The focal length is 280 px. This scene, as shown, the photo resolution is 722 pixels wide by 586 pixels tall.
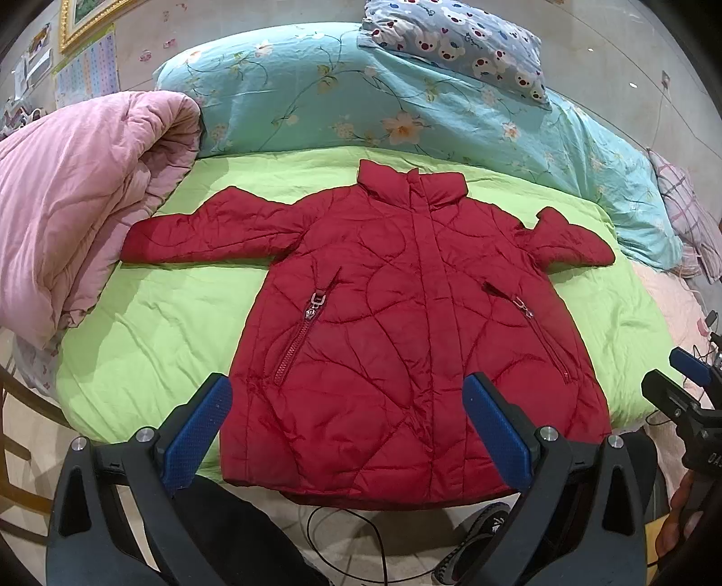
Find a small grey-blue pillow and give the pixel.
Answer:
(456, 40)

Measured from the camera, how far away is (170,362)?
32.0 centimetres

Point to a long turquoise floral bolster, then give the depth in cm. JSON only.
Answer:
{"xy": [406, 104], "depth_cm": 55.4}

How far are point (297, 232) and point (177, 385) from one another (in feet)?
0.973

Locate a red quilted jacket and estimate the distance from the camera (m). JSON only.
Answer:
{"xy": [406, 333], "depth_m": 0.344}

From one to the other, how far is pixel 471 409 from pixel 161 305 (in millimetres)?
456

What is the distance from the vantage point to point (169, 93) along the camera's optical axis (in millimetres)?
448

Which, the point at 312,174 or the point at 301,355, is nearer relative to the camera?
the point at 301,355

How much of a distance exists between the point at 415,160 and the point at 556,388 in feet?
2.056

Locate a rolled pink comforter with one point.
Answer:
(76,198)

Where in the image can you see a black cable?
(383, 554)

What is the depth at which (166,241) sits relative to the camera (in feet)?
1.466

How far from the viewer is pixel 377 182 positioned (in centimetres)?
56.9

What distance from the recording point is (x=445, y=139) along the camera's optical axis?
615mm

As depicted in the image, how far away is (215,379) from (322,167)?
25.64 inches

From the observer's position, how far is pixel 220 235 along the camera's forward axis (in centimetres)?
44.3

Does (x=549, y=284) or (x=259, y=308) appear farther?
(x=549, y=284)

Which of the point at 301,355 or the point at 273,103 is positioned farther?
the point at 273,103

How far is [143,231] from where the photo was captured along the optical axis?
17.68 inches

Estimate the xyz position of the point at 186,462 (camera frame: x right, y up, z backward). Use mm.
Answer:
(-53, -55, -68)

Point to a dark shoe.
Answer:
(478, 536)

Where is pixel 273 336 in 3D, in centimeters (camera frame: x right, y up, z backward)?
(-8.8, -4.9, -31.9)

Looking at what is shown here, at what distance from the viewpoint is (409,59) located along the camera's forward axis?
0.494 m
